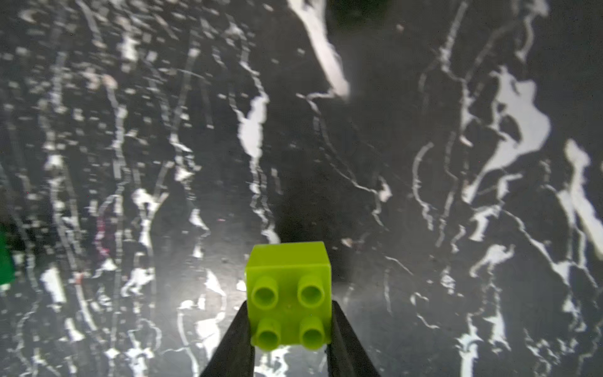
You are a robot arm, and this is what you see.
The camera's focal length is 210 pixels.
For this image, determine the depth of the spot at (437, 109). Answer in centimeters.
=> 10.1
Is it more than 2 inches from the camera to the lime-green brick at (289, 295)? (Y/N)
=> Y
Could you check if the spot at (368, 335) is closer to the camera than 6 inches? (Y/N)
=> Y
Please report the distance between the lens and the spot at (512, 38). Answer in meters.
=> 0.096
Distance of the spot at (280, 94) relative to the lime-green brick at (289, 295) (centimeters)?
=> 8.3
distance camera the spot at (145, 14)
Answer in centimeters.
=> 10.0
